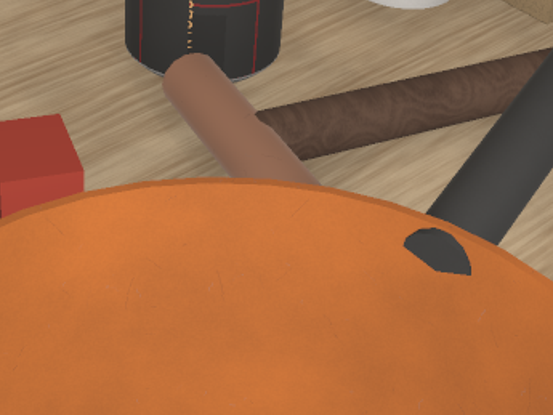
Which has the larger distance to the camera, the spot at column 462, row 372 or the hammer at column 431, row 95?
The hammer at column 431, row 95.
What's the z-distance of the spot at column 103, row 169 from the camera, in millimetres?
586 millimeters.
Let me check the distance from the spot at column 347, row 241 to the hammer at column 431, row 95. I need it in millimetres.
227 millimeters.
Looking at this photo, is the spot at column 347, row 241 farther from the camera than the spot at column 12, row 101? True or false?
False.
Would you say the spot at column 247, row 34 or the spot at column 125, row 261 is farther from the camera?
The spot at column 247, row 34.
camera to the spot at column 539, row 76 distance pls
I need it in millimetres.
425 millimeters.
The spot at column 539, row 76 to the spot at column 12, row 101, how far, in millimetres?
279 millimeters.
